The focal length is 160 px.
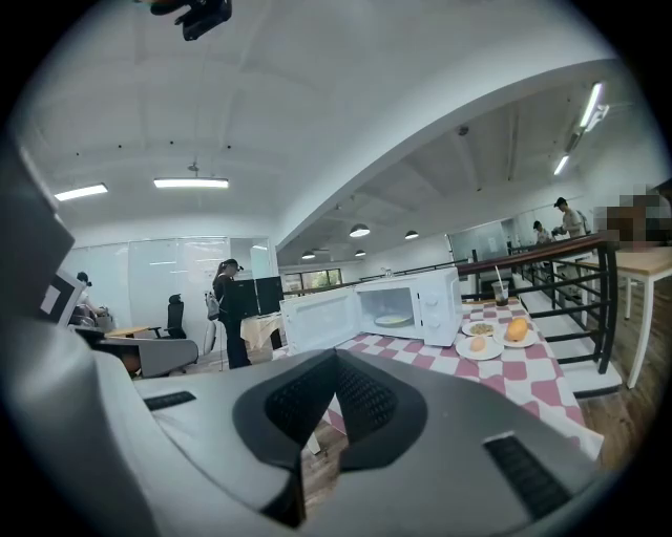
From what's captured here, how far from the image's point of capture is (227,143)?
6.040ft

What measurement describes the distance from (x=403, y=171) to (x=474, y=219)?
7.880 feet

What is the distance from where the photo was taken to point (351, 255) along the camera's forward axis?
484.4 centimetres

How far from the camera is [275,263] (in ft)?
11.520

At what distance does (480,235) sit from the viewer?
11.056ft

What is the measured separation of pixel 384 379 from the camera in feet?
0.203

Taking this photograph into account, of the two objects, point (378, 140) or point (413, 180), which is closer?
point (378, 140)

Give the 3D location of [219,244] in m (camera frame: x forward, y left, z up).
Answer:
(2.857, 2.410, 0.497)

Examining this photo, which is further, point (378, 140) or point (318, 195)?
point (318, 195)

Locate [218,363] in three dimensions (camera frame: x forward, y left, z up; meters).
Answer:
(2.061, 1.954, -1.587)

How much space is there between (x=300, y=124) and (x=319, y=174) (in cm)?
89.4

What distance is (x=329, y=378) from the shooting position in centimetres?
8.8

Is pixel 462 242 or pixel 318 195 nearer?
pixel 318 195

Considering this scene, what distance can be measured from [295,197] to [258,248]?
156.4cm

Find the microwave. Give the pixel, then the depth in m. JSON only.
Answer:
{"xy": [391, 302], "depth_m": 0.889}

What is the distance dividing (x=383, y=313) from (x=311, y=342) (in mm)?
483

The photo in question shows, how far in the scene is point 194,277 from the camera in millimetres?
2470

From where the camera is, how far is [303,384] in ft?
0.226
